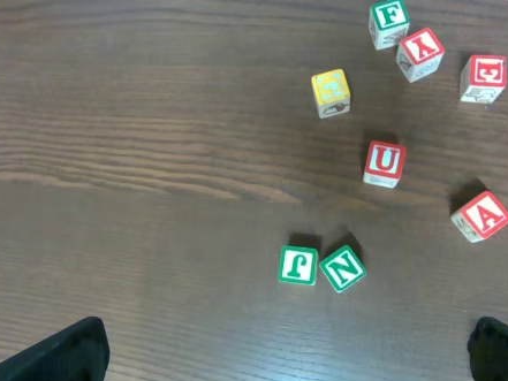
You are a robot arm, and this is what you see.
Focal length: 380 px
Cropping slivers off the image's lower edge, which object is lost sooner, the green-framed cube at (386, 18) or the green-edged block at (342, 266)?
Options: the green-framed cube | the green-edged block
the green-edged block

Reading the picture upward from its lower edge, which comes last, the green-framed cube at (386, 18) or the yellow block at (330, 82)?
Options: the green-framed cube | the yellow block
the green-framed cube

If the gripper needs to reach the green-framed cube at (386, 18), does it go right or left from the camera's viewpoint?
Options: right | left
right

